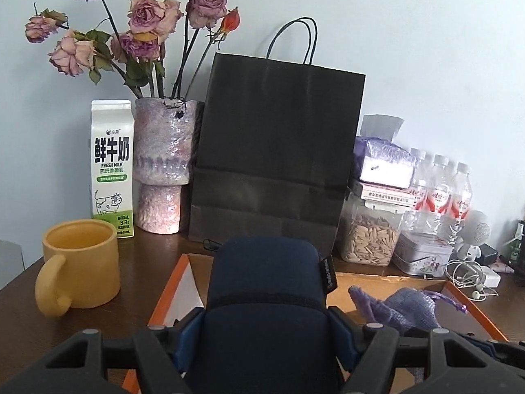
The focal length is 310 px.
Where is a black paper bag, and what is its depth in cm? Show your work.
Location: (276, 153)
Endpoints: (196, 146), (350, 169)
Span in the image = √((350 − 196)² + (169 − 146)²) = 156 px
True span ≈ 25.5 cm
Distance from the camera = focal length × true span / span in the image = 310 × 25.5 / 156 = 50.7 cm
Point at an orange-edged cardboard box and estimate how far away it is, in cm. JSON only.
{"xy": [473, 312], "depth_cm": 28.0}
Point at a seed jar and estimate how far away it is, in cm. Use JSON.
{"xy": [368, 234], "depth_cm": 51.1}
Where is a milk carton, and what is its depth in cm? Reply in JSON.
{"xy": [111, 169], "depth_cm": 43.1}
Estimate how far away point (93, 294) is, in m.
0.300
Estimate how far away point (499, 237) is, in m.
0.637
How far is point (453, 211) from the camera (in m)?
0.565
